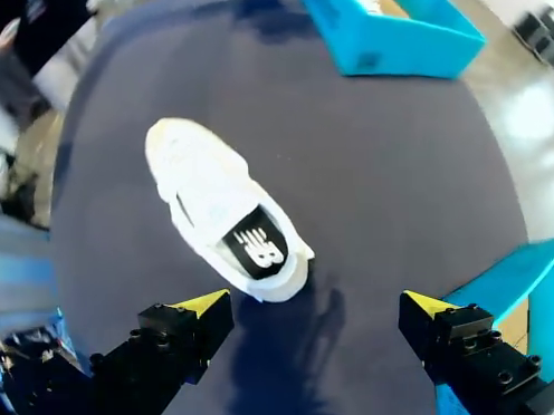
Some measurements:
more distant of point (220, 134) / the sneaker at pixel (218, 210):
Point (220, 134).
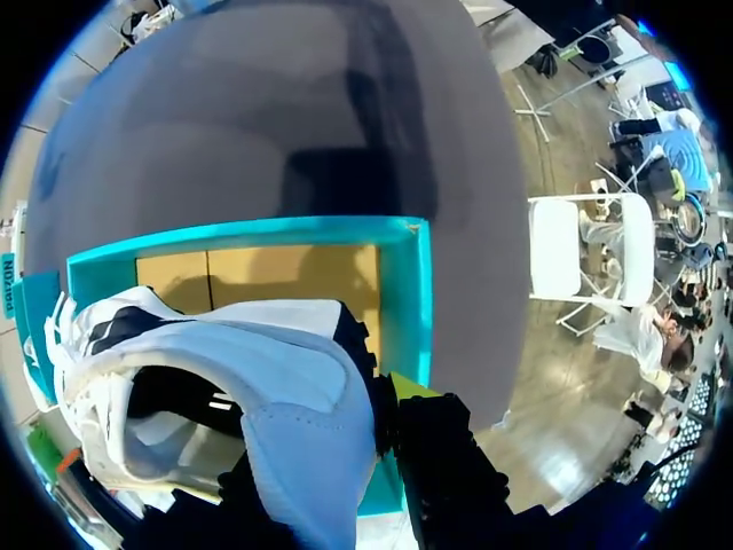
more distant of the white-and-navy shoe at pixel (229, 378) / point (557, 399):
Point (557, 399).
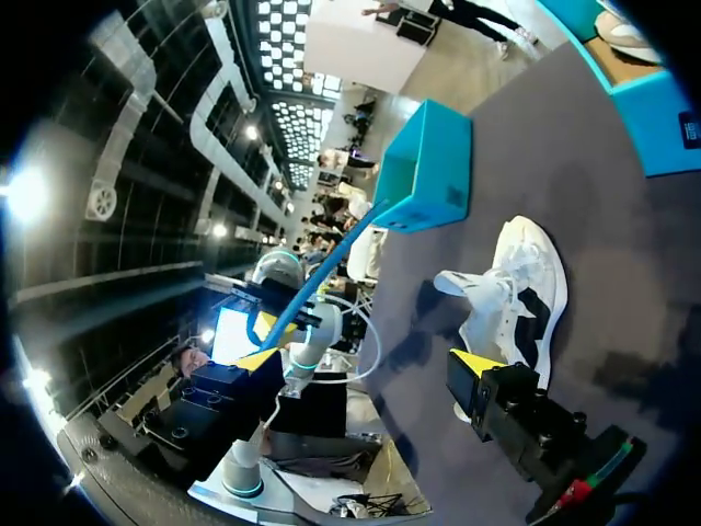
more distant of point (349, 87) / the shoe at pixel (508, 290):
Point (349, 87).
